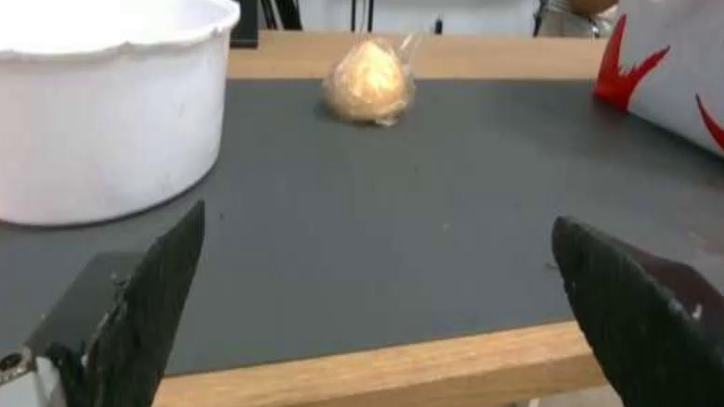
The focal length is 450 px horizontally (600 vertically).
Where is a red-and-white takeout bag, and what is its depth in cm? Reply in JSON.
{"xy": [715, 34], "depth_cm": 41.9}
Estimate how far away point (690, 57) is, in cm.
44.9
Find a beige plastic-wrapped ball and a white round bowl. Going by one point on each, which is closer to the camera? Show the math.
Beige plastic-wrapped ball: at (369, 83), depth ≈ 45.6 cm
White round bowl: at (64, 94), depth ≈ 26.6 cm
Comparison: 26.6 < 45.6
Closer: white round bowl
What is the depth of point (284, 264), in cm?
29.5
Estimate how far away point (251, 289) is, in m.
0.28
